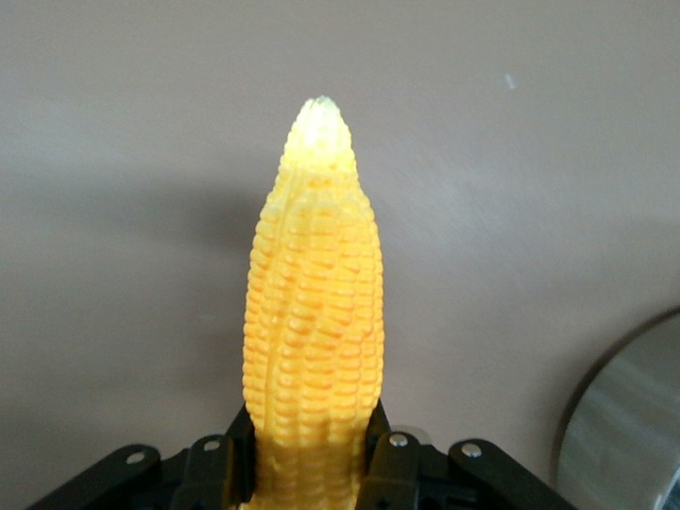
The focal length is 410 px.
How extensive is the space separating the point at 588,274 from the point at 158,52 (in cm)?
29.1

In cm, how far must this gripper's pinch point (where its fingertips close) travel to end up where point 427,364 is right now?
11.6

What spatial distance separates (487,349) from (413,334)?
0.05 meters

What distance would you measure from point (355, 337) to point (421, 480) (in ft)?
0.13

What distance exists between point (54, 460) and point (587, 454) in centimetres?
33.1

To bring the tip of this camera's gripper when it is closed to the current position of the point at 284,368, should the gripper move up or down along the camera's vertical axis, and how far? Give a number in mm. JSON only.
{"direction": "up", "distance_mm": 28}

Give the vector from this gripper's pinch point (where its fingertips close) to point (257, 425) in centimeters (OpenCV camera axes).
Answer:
(-1.5, -0.8, -3.8)

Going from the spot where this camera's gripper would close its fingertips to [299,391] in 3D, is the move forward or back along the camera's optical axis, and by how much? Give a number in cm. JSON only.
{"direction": "back", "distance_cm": 4.5}

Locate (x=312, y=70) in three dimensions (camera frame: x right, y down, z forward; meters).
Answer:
(-0.017, -0.109, 0.240)

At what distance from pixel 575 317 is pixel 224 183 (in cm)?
23.2

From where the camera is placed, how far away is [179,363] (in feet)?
0.85

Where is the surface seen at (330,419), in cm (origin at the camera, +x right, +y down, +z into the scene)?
(-0.3, 4.8, 12.1)

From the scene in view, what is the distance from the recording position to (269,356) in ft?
0.40

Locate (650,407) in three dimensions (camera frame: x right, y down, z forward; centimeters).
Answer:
(15.9, 7.8, 21.0)

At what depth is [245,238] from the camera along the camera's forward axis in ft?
0.82

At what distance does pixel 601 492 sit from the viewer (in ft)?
0.70

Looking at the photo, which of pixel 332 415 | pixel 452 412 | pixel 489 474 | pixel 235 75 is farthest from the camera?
pixel 452 412

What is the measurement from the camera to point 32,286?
0.26 metres

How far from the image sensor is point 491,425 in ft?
0.87

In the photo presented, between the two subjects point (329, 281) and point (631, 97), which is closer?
point (329, 281)

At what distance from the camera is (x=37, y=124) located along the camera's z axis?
0.24 metres

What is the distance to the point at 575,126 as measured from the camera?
0.796 ft

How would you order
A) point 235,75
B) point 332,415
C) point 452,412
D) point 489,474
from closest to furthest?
1. point 489,474
2. point 332,415
3. point 235,75
4. point 452,412

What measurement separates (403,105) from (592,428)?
0.711ft

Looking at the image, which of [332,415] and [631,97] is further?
[631,97]

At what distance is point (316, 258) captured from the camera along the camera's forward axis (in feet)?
0.38

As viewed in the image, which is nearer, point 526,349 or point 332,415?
point 332,415
